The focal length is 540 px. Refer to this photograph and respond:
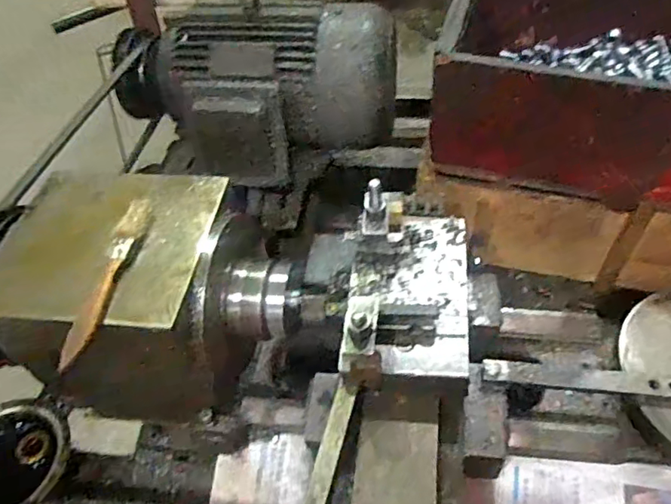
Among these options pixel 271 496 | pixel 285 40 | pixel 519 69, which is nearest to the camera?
pixel 519 69

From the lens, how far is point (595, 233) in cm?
64.5

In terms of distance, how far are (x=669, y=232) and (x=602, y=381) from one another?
24.2 centimetres

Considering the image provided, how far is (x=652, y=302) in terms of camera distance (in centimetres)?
54.0

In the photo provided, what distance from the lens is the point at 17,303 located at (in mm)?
481

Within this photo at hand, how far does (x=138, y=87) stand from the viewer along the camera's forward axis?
0.750m

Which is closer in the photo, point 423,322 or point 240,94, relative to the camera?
point 423,322

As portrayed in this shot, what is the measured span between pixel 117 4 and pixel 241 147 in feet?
1.481

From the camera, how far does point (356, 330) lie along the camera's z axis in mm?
440

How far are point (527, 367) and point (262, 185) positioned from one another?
1.334ft

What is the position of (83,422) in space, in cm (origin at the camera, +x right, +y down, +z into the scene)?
(-28.1, 19.0, 63.7)

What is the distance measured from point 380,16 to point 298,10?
0.367 ft

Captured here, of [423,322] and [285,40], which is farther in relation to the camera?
[285,40]

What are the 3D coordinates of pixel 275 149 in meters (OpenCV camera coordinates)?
(-0.074, -0.131, 0.684)

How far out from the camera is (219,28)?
68.0 cm

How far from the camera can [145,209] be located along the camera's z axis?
0.470m

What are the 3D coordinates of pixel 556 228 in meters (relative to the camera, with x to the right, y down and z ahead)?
(0.278, -0.029, 0.659)

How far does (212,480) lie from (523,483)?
334mm

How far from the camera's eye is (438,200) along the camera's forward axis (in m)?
0.611

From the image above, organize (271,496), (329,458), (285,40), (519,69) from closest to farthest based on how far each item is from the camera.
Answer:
(329,458) → (519,69) → (271,496) → (285,40)

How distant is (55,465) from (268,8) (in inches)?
24.05

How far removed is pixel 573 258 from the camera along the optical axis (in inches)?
27.43
